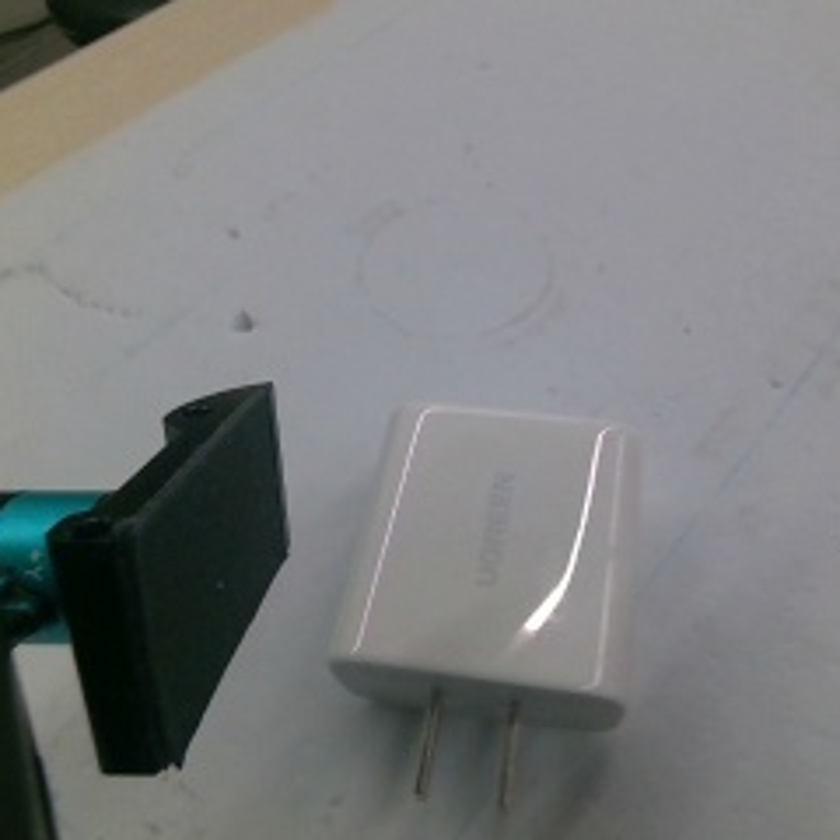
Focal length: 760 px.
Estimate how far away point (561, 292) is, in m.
0.190
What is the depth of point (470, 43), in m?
0.251
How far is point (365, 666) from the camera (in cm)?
11.6
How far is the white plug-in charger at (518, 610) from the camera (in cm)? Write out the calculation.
Physical span: about 4.4 cm
Endpoints: (347, 594), (626, 620)
Span in the image = sqrt((626 - 347)^2 + (620 - 594)^2) = 280 px
Depth = focal length * physical span / span in the image = 760 * 4.4 / 280 = 11.9 cm
